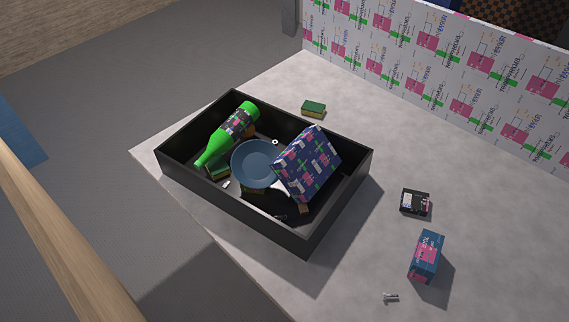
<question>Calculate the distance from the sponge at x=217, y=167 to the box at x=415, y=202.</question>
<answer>approximately 66 cm</answer>
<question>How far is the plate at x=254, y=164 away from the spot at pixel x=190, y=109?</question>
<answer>approximately 162 cm</answer>
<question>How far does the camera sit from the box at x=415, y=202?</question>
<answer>approximately 116 cm</answer>
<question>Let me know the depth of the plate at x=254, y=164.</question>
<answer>approximately 120 cm</answer>
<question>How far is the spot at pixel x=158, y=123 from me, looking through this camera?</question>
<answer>approximately 258 cm</answer>
